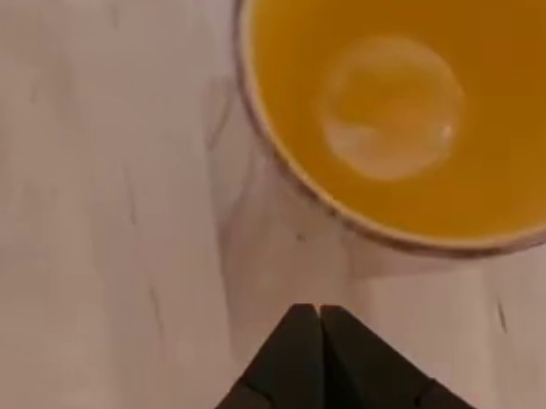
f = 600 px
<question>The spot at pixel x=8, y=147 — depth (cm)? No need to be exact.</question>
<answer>22 centimeters</answer>
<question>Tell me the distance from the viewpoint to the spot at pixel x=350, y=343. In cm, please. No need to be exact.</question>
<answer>9 centimeters</answer>
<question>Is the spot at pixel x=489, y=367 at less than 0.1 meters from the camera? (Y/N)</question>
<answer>N</answer>
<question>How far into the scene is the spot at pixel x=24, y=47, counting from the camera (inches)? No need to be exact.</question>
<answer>9 inches</answer>
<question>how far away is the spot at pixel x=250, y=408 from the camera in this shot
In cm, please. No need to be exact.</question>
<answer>7 centimeters</answer>
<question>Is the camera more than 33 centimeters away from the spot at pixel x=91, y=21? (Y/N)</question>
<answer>N</answer>
